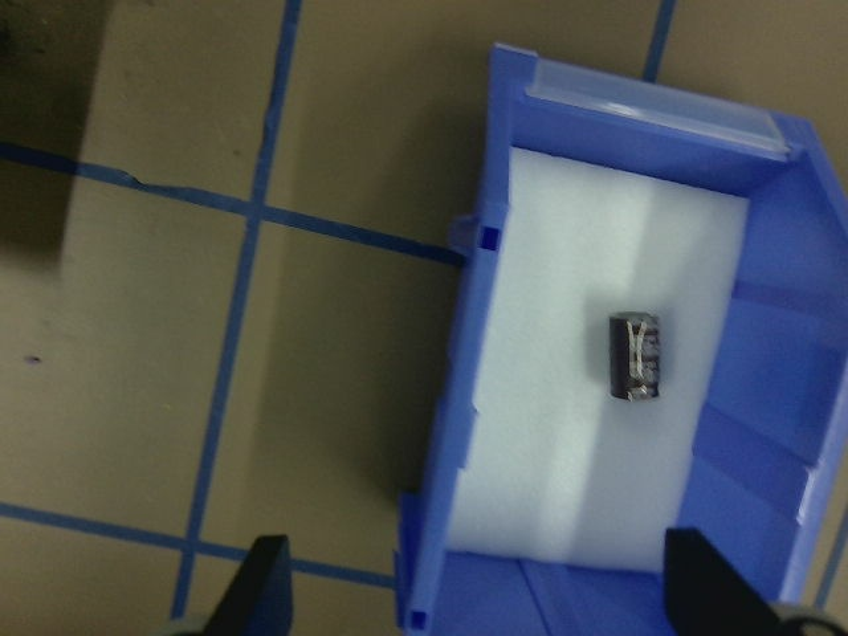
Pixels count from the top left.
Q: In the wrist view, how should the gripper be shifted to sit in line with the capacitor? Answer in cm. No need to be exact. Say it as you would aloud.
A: Twelve centimetres to the right, three centimetres up
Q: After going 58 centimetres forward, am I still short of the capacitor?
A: Nope
